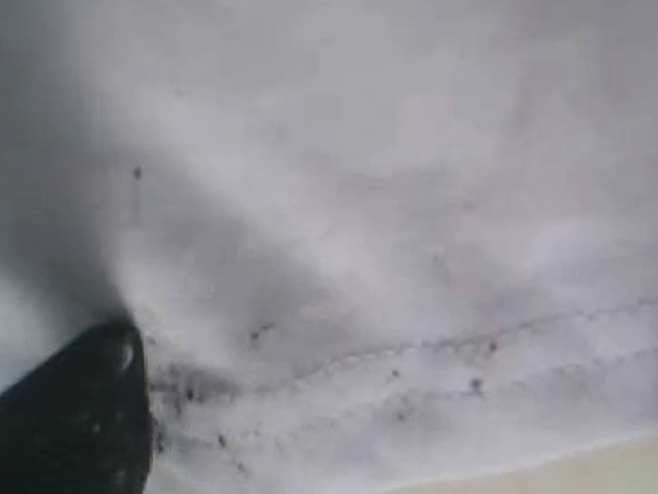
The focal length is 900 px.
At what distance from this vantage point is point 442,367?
0.401 ft

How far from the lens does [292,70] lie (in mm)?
112

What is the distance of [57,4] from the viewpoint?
0.368ft

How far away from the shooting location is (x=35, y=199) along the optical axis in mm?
121

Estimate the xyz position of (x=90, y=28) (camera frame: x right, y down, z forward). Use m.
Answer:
(-0.029, -0.027, 0.113)

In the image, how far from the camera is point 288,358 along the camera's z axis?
124mm

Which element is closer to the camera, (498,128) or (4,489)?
(4,489)

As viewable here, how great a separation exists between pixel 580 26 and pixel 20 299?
8.1cm

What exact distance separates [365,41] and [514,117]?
2.1 centimetres

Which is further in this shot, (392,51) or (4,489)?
(392,51)

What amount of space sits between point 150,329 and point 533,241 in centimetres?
5.2

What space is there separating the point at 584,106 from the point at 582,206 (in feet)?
0.04

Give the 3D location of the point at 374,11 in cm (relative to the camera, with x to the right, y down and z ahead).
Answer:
(0.5, -2.9, 10.8)

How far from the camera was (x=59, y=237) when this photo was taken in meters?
0.12

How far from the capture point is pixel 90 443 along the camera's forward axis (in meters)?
0.11

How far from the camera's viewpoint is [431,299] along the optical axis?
0.12 m

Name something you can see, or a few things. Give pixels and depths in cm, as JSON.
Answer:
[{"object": "hem", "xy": [449, 370], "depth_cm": 12.2}]
